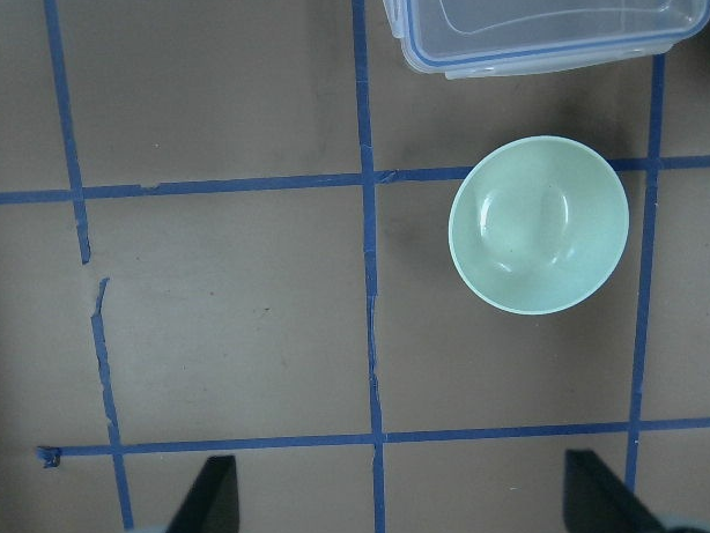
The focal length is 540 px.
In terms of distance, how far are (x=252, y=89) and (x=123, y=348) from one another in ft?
0.842

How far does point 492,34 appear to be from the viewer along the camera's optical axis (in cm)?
36.5

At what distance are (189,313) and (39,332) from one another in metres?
0.137

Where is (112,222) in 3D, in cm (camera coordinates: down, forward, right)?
(-3.8, 46.2, -20.7)

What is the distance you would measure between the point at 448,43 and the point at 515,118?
112 mm

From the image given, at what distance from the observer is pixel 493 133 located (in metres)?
0.446

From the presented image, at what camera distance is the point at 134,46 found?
1.420 ft

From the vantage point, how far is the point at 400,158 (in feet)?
1.477

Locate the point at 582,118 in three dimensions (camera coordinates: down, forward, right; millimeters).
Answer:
(-122, 443, 187)

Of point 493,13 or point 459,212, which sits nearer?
point 493,13

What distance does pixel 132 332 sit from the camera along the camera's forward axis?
0.483 metres

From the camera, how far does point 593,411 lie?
49.6 cm

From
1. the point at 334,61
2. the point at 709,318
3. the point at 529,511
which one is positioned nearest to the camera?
the point at 334,61

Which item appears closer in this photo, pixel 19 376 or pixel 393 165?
pixel 393 165

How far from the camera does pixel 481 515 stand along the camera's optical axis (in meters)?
0.519

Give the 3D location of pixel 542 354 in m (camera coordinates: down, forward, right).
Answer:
(0.080, 0.485, 0.170)

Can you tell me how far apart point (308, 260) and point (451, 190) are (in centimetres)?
13.7

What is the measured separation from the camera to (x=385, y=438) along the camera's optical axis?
1.649 ft

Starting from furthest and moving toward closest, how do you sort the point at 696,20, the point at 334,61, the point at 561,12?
the point at 334,61 > the point at 561,12 > the point at 696,20

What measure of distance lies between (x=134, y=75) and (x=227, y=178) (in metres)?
0.109

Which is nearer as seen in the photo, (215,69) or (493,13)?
(493,13)

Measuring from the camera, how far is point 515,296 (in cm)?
43.4

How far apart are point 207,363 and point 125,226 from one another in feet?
0.462
